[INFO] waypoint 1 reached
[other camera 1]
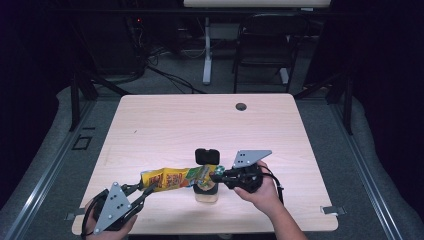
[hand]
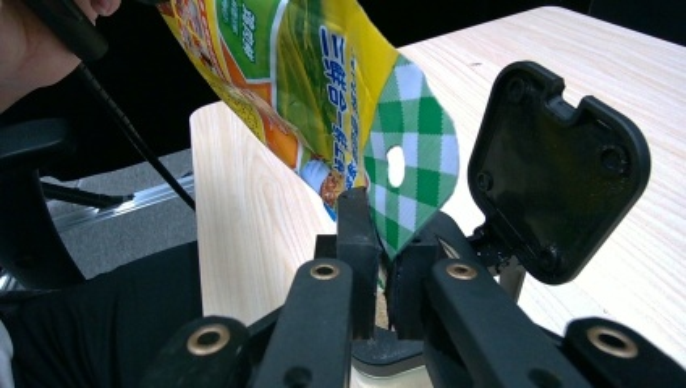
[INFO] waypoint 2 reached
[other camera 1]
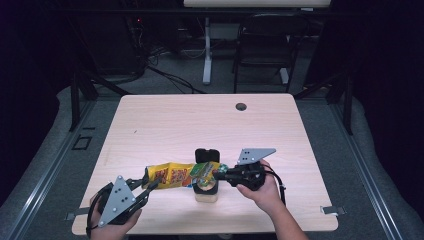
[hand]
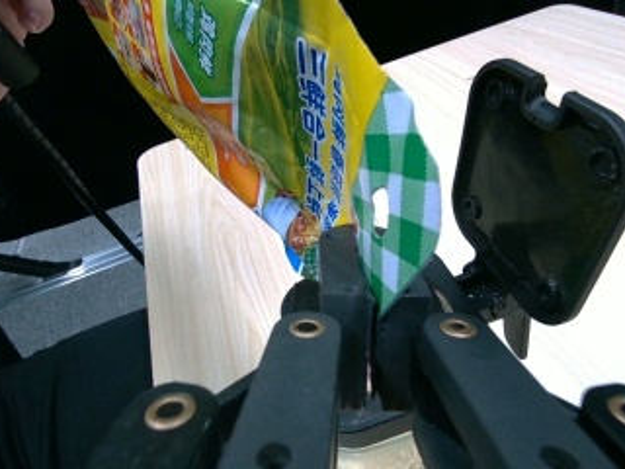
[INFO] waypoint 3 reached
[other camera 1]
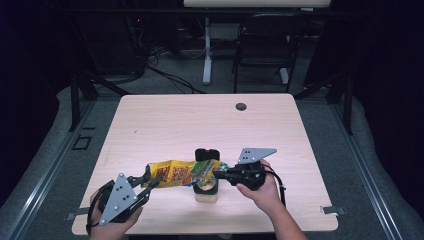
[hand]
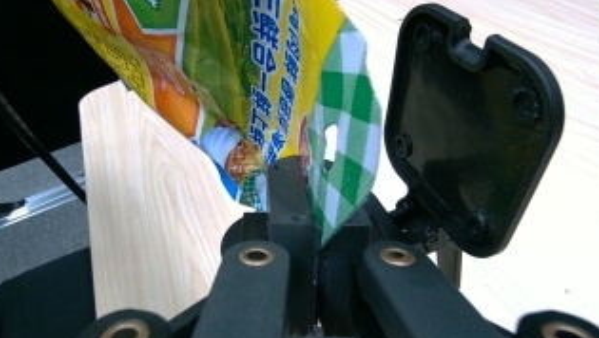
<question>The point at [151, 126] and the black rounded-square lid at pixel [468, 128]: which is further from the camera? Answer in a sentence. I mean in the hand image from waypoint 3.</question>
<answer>That's the point at [151, 126].</answer>
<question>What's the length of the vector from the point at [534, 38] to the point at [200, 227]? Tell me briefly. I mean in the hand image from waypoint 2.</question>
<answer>Approximately 45.3 cm.</answer>
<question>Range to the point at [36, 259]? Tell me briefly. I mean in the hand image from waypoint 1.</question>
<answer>43.2 cm or so.</answer>
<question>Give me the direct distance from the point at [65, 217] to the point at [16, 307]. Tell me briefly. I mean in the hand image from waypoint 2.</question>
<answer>About 30.4 cm, straight-line.</answer>
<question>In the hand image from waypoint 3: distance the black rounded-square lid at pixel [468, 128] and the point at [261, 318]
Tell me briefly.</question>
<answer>Around 10.6 cm, point to point.</answer>
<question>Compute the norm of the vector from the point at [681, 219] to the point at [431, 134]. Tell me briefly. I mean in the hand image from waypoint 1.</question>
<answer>30.3 cm</answer>
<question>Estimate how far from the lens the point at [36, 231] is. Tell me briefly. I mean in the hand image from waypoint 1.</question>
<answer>41.6 cm from the camera.</answer>
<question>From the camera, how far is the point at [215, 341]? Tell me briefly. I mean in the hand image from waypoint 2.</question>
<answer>28.2 cm, roughly.</answer>
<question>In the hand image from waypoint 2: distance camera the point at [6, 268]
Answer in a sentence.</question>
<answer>I'd say 124.7 cm.</answer>
